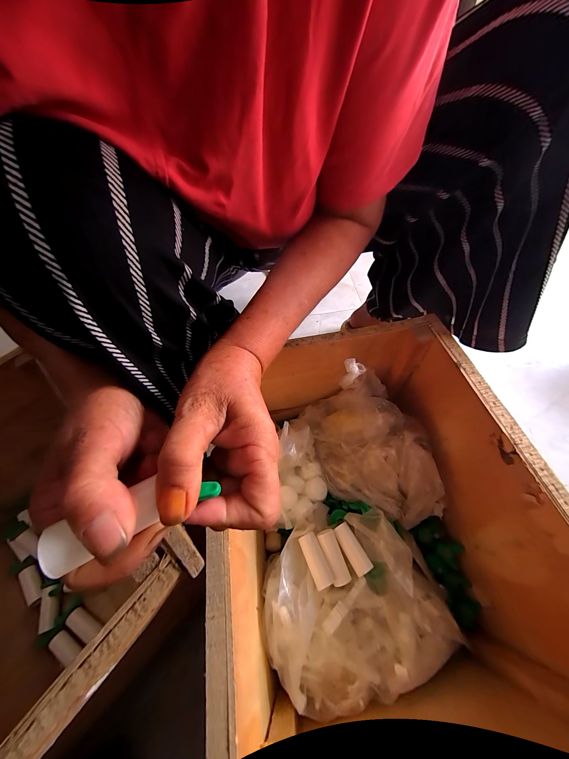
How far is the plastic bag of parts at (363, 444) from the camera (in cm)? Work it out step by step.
Endpoints: (345, 361), (411, 529)
Real size ≈ 26.6 cm
Size in pixels = √((411 − 345)² + (529 − 361)²) = 180 px
Focal length ≈ 250 px
Distance from the camera = focal length × real size / size in pixels = 250 × 26.6 / 180 = 36.9 cm
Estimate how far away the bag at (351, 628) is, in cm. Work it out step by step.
Endpoints: (299, 526), (395, 700)
Real size ≈ 23.9 cm
Size in pixels = √((395 − 299)² + (700 − 526)²) = 199 px
Distance from the camera = focal length × real size / size in pixels = 250 × 23.9 / 199 = 30.0 cm
